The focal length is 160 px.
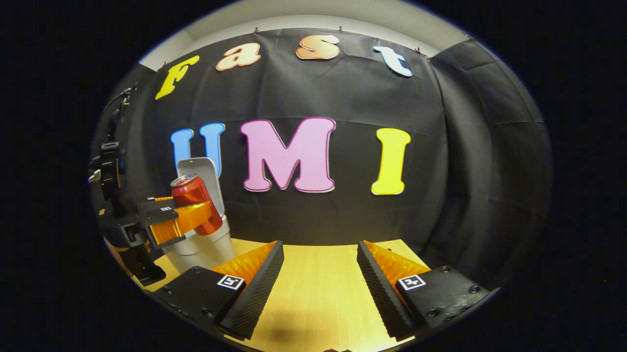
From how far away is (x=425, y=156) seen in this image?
2.030ft

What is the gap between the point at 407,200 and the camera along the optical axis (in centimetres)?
67.7

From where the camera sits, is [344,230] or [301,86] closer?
[301,86]

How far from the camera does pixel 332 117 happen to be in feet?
1.84

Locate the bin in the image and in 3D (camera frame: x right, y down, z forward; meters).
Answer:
(205,246), at (-0.275, 0.189, 0.285)

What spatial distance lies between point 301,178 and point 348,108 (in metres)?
0.38

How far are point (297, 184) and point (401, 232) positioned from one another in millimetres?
649

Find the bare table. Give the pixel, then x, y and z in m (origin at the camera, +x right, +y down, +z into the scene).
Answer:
(318, 283), at (0.010, 0.431, 0.453)

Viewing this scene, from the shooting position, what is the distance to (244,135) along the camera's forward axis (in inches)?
22.36

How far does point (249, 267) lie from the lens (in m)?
0.09

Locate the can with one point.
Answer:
[193,198]

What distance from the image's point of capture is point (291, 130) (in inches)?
22.43

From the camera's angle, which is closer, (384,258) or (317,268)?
(384,258)

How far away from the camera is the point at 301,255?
2.113ft

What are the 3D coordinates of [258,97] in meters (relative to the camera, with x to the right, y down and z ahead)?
(-0.236, -0.393, 0.533)

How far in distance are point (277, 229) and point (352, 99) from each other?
73.7cm

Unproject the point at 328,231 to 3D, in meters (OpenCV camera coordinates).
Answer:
(0.065, 0.281, 0.708)

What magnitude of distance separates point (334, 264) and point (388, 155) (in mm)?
586

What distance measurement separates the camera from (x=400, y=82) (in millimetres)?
523

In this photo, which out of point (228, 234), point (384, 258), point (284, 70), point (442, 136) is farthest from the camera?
point (442, 136)
